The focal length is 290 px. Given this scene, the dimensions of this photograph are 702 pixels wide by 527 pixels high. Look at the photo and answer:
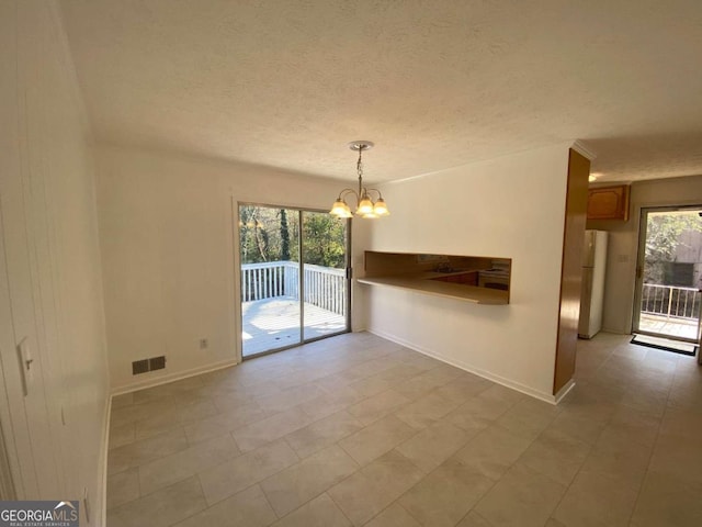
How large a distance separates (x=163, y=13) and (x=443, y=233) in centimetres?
320

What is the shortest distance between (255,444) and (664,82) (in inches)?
137

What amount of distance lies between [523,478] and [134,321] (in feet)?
11.8

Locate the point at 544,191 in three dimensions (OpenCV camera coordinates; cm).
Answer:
(182, -68, 275)

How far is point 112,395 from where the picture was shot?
2.86 meters

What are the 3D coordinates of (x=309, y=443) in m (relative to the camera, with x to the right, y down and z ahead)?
(-0.32, 1.38, 2.25)

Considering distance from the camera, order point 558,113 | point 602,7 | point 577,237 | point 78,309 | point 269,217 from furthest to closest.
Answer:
point 269,217, point 577,237, point 558,113, point 78,309, point 602,7

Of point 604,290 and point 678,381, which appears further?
point 604,290

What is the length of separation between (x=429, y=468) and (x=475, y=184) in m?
2.76

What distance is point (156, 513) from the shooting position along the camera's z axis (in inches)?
65.5

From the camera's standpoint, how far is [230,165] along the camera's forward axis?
3402 millimetres

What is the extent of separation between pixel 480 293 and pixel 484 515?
2242 millimetres

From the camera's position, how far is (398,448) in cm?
221

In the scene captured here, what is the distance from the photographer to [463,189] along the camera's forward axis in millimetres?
3410

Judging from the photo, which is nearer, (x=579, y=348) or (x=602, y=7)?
(x=602, y=7)

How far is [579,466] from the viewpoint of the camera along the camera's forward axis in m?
2.04

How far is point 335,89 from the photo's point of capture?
5.62 ft

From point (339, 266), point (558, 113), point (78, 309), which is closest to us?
point (78, 309)

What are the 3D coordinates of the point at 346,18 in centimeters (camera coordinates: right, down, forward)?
(-2, -98, 117)

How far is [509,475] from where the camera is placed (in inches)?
76.9

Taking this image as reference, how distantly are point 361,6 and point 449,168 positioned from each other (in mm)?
2687

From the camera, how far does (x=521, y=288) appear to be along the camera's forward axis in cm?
296

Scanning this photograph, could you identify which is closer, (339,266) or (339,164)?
(339,164)
